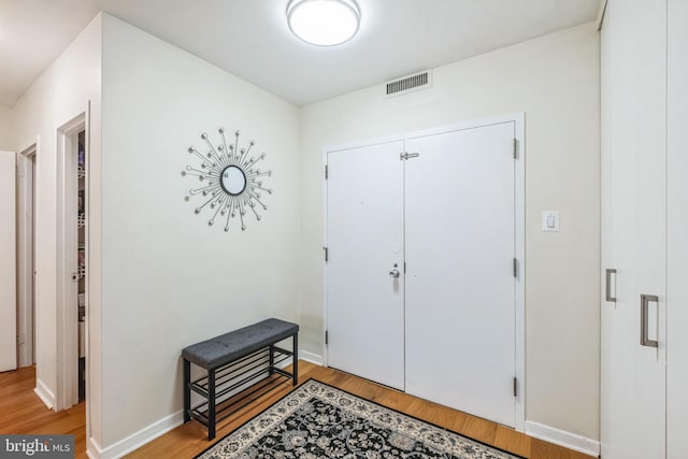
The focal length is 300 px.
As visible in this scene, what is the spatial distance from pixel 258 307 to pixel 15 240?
8.07 feet

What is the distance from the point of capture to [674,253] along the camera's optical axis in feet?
2.63

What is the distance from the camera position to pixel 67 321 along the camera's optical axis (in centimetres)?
215

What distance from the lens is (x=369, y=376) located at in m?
2.56

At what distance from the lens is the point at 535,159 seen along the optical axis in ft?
6.18

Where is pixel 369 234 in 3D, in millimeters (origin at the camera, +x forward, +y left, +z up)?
(2555, -217, -46)

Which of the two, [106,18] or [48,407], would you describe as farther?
[48,407]

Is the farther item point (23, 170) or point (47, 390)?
point (23, 170)

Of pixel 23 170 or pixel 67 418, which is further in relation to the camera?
pixel 23 170

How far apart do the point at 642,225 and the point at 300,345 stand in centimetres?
275

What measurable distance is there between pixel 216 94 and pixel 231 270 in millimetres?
1353

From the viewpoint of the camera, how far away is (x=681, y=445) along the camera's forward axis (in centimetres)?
76

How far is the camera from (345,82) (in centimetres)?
249

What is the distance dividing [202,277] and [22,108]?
2.54 meters

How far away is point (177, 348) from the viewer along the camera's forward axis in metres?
2.00

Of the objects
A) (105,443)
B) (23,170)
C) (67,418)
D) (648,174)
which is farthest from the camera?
(23,170)

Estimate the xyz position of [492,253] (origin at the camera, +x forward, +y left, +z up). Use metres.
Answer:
(2.01, -1.01, -0.16)

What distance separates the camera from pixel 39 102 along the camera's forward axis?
7.89ft

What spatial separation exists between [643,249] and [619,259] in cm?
35

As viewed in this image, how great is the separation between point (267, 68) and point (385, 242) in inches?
64.9

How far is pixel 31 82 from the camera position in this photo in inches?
98.7

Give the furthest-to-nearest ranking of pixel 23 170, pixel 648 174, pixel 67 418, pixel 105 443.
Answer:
pixel 23 170, pixel 67 418, pixel 105 443, pixel 648 174

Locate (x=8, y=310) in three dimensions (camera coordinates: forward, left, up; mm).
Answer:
(2764, 3119, -749)
